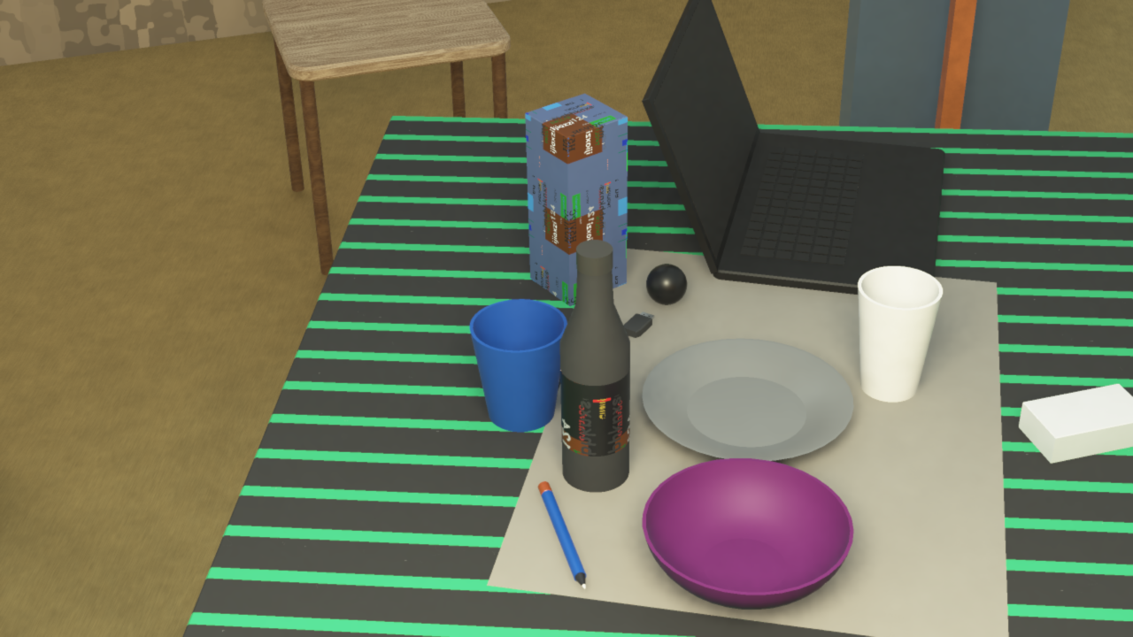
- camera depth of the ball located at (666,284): 1.6 meters.
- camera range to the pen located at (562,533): 1.3 meters.
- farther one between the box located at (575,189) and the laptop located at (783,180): The laptop.
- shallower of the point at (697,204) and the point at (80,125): The point at (697,204).
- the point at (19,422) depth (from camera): 2.9 meters.
